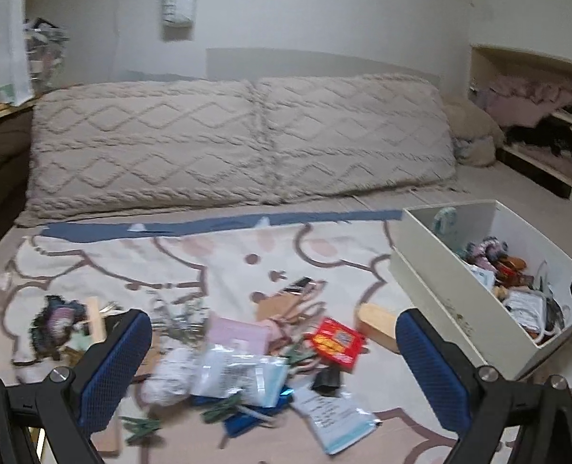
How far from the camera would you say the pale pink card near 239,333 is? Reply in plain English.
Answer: In this image, the depth of the pale pink card near 239,333 is roughly 32.4 cm.
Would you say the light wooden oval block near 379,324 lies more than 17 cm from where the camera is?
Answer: Yep
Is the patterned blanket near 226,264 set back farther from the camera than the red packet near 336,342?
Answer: Yep
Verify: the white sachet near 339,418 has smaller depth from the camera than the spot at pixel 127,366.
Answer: Nope
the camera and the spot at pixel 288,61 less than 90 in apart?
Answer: Yep
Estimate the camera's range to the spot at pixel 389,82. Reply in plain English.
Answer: The depth of the spot at pixel 389,82 is 84.2 cm.
